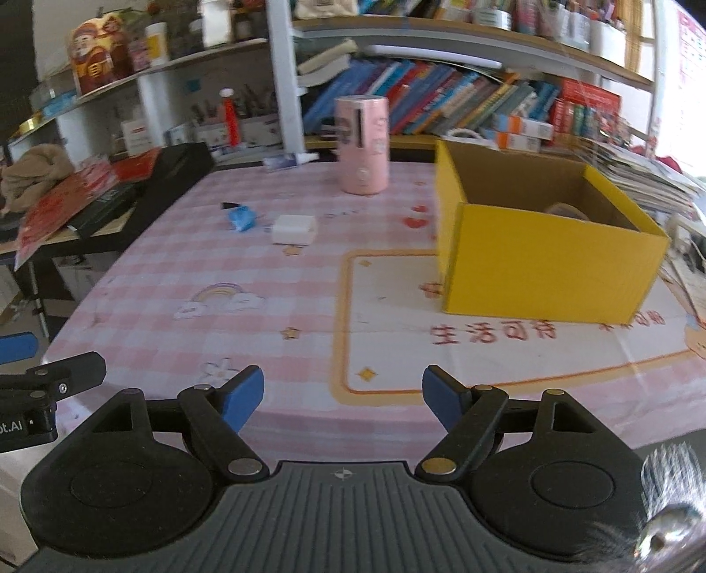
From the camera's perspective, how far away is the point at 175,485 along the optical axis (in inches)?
1.85

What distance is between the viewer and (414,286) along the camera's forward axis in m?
0.347

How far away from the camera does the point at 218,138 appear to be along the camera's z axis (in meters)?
0.816

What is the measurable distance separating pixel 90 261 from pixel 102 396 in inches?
42.17

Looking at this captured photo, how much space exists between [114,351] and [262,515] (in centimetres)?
34.3

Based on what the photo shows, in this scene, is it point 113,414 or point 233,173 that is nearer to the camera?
point 113,414

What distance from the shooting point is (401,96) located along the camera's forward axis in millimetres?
654

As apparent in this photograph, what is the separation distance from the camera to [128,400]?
0.074 m

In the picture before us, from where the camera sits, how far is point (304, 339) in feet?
0.980

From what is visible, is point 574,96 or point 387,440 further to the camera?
point 574,96

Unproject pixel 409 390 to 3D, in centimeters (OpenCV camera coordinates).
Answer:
(5.5, 7.8, 25.0)

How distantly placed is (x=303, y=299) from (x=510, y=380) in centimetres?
21.7

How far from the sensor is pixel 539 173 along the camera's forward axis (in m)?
0.383

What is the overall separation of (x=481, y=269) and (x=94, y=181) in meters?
0.867

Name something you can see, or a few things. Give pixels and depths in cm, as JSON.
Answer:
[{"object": "yellow cardboard box", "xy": [543, 265], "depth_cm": 25.2}, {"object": "white block", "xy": [294, 229], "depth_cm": 41.1}, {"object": "pink cylinder", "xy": [362, 146], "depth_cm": 47.8}]

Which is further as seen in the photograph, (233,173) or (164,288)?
(233,173)

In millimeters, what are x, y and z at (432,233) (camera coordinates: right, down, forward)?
(124, -80, 429)

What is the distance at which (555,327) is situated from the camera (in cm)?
28.4
